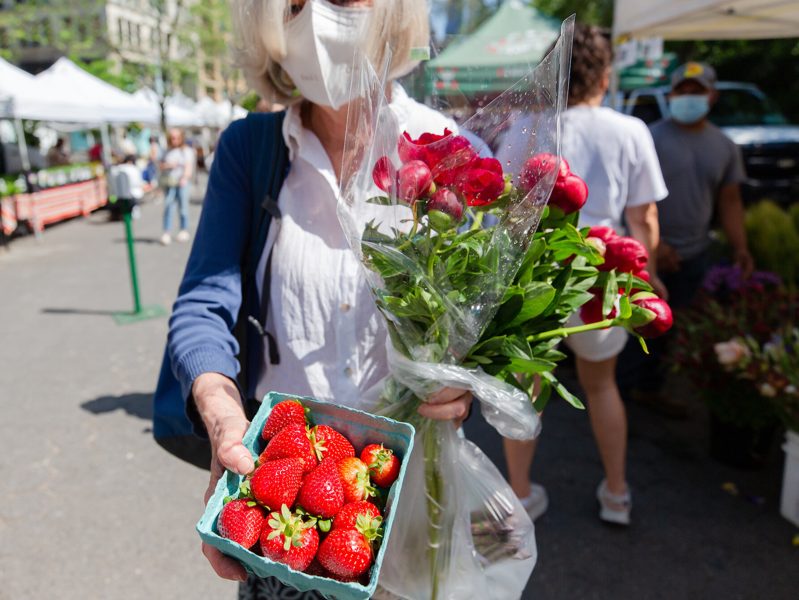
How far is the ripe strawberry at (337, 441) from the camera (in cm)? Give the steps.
Endpoints: (315, 427), (354, 456)
True size ≈ 8.4 cm
Size in pixels = √((354 - 315)² + (456 - 427)²) = 49 px
Focal length ≈ 590 px
Depth = focal length × true size / size in pixels = 590 × 8.4 / 49 = 101.1 cm
